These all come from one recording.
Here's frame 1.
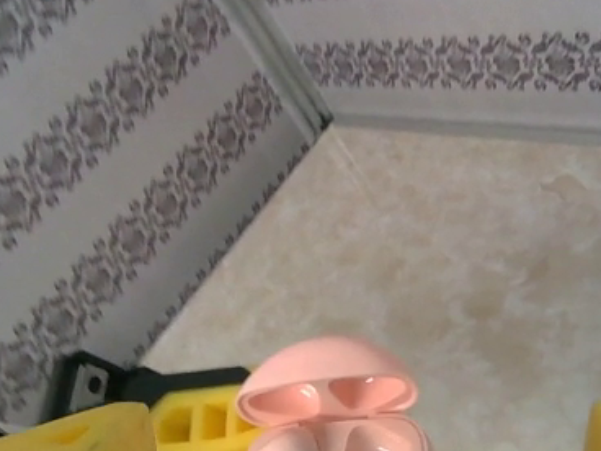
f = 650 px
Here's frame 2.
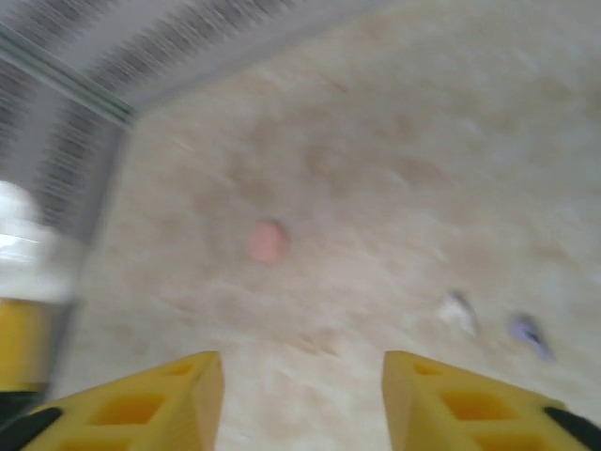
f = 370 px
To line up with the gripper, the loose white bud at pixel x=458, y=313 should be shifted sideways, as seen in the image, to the left.
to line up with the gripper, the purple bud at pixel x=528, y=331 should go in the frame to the left.
